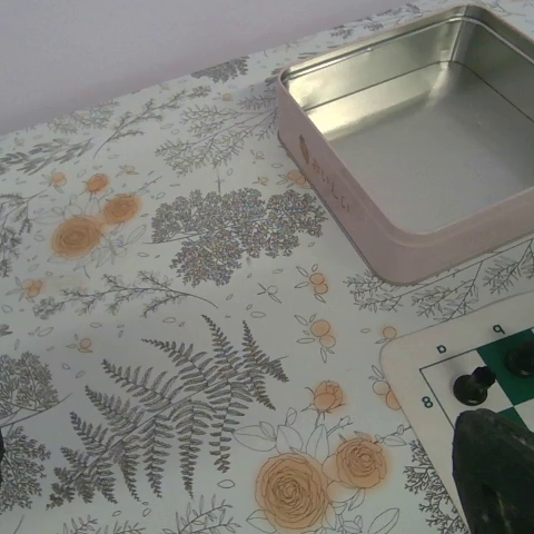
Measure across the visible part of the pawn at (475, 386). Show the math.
True span ≈ 2.3 cm
Edge pixels: (456, 396), (495, 377)
Apparent span = √((495 − 456)² + (396 − 377)²) = 43 px
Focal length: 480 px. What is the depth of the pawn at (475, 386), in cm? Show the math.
Distance from the camera = focal length × true span / apparent span = 480 × 2.3 / 43 = 25.7 cm
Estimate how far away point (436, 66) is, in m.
0.417
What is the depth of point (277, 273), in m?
0.334
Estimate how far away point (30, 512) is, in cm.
27.0
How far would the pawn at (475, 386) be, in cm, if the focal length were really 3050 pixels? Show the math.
Distance from the camera = focal length × true span / apparent span = 3050 × 2.3 / 43 = 163.1 cm
